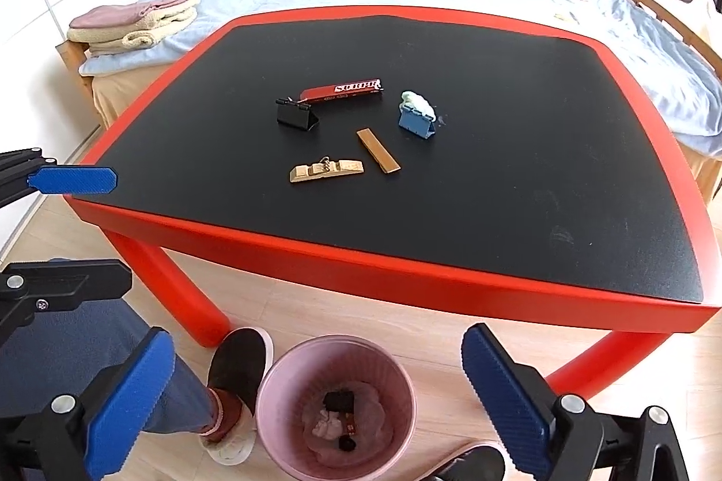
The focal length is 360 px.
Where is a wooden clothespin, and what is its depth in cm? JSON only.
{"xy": [327, 169], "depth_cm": 27.7}
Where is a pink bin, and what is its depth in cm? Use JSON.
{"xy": [317, 363], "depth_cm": 51.2}
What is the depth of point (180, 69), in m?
0.499
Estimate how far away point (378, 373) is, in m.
0.508
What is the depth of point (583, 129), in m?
0.269
